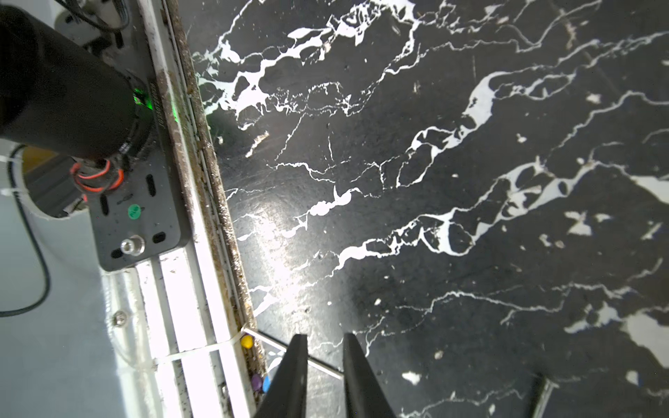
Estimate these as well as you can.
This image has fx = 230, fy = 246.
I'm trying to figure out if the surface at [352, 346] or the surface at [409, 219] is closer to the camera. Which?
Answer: surface at [352, 346]
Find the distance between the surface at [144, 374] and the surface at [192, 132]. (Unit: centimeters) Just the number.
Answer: 16.6
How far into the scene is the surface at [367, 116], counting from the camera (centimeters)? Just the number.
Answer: 15.5
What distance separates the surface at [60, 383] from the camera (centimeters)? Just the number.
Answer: 17.5
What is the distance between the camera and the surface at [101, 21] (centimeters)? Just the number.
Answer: 17.0
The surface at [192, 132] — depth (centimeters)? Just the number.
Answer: 17.5
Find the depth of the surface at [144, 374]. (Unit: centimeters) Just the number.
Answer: 16.6
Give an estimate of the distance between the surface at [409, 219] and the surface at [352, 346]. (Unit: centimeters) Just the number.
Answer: 8.5
